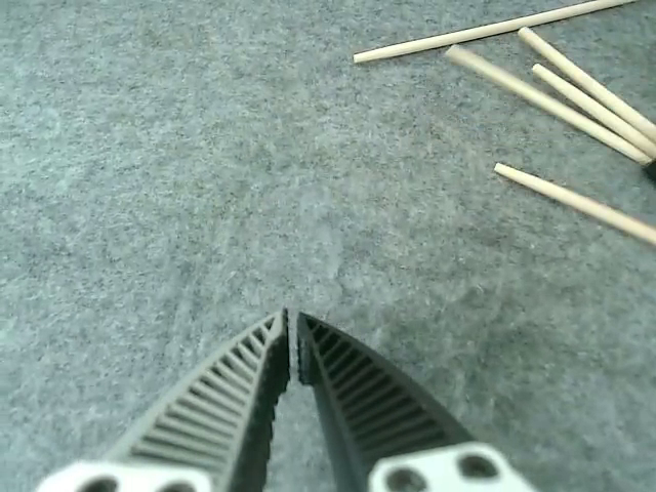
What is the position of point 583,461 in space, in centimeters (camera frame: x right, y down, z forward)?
(8.9, 7.4, 15.9)

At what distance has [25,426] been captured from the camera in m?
0.16

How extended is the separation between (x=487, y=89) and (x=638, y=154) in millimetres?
79

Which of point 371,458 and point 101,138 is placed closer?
point 371,458

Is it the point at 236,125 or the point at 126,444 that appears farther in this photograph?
the point at 236,125

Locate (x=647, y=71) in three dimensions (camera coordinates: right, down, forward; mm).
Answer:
(179, -98, 257)

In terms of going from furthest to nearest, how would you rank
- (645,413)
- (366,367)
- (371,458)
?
1. (645,413)
2. (366,367)
3. (371,458)

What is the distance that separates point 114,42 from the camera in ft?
0.87

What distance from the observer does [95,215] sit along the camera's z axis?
20.7 cm

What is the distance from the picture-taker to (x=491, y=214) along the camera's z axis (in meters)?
0.21

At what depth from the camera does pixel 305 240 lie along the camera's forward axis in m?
0.20

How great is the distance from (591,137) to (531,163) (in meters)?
0.04

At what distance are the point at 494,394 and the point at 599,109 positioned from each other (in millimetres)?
163

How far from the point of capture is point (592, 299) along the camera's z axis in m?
0.19

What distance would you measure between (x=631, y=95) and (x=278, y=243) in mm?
206

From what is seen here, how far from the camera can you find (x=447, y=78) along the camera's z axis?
25.2 centimetres

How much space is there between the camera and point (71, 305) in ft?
0.61

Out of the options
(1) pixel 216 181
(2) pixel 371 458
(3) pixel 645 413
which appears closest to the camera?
(2) pixel 371 458

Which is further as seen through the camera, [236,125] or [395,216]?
[236,125]

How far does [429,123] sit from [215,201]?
0.11 metres

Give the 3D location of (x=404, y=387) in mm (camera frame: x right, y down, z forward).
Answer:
(17, 30, 99)

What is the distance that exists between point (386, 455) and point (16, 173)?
0.22 m

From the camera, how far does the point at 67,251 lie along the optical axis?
0.20 meters
